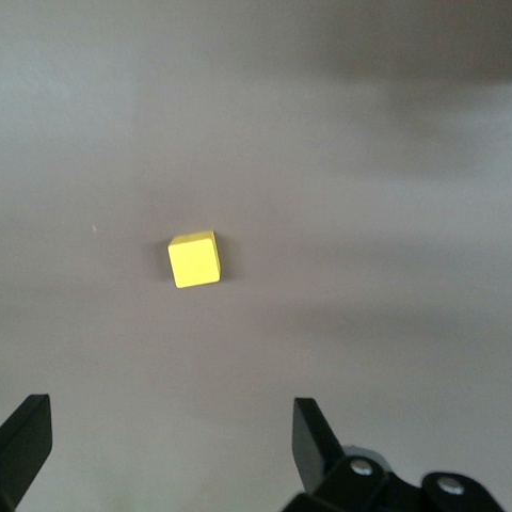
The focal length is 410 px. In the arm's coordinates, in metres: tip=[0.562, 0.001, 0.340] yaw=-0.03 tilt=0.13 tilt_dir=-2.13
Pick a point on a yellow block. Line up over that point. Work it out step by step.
Yellow block: at (195, 259)
Going straight down, the gripper lands at: (207, 252)
Gap right in the image ≈ -0.014 m
Gap up in the image ≈ -0.008 m
Image right, in the arm's axes = (cos(yaw), sin(yaw)) = (cos(-0.03), sin(-0.03)) = (1.000, -0.030)
Image up, in the arm's axes = (-sin(yaw), cos(yaw)) = (0.030, 1.000)
Move = gap right × image right + gap up × image up = -0.014 × (1.000, -0.030) + (-0.008) × (0.030, 1.000) = (-0.014, -0.008) m
New position = tip + move = (0.562, 0.001) + (-0.014, -0.008) = (0.548, -0.007) m
Length of the move = √((-0.014)² + (-0.008)²) = 0.016 m
Lined up before moving (within 0.02 m)? 0.016 < 0.02, so yes
